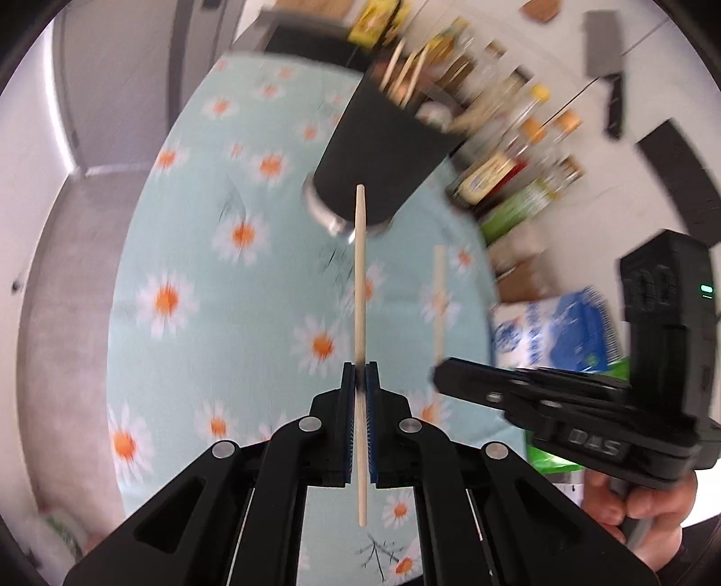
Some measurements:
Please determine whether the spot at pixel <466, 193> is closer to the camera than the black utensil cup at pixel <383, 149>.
no

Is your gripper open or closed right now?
It is closed on a thin wooden stick.

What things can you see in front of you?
I can see pale wooden sticks, a black container, several bottles, a cleaver, some packages, and a second gripper held by a hand.

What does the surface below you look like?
It is covered with a light blue-green cloth patterned with white daisies that have orange centers.

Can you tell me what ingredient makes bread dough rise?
Yeast

